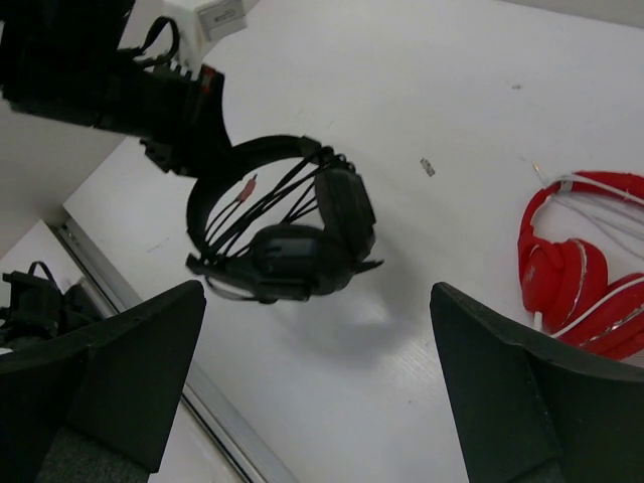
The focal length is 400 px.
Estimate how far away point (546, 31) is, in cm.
55.5
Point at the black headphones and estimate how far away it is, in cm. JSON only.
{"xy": [292, 262], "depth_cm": 30.7}
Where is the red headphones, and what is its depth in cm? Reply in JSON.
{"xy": [596, 316], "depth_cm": 32.3}
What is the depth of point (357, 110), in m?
0.601
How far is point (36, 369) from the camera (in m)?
0.066
